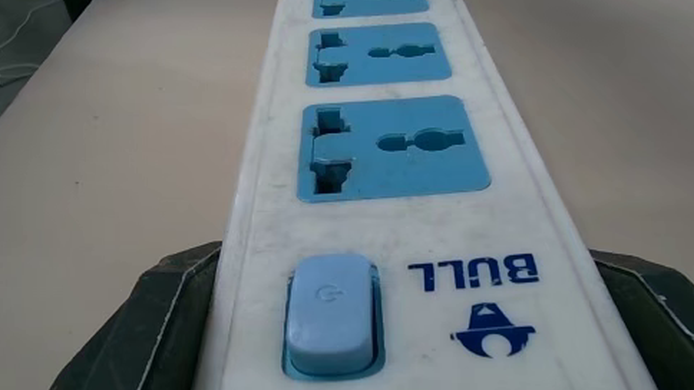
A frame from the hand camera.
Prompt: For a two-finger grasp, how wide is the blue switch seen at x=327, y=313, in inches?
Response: The blue switch seen at x=327, y=313 is approximately 0.5 inches in width.

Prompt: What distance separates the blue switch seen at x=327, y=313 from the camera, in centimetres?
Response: From the viewpoint of this photo, the blue switch seen at x=327, y=313 is 6.8 centimetres away.

